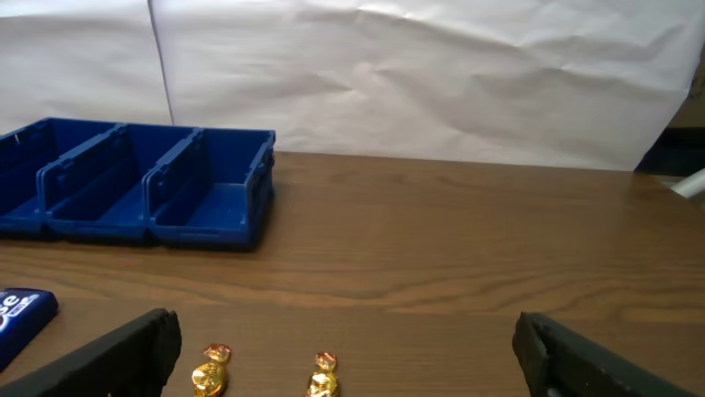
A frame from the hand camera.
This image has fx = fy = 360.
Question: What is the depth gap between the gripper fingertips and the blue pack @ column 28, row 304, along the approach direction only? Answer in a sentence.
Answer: For the fingertips to be even with the blue pack @ column 28, row 304, the arm must advance 0.125 m.

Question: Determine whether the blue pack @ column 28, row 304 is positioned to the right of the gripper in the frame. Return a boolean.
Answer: false

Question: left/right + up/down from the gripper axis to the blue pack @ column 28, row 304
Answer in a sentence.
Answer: In the gripper frame, pointing the fingers straight at the blue pack @ column 28, row 304 calls for a shift of 0.248 m left and 0.124 m down.

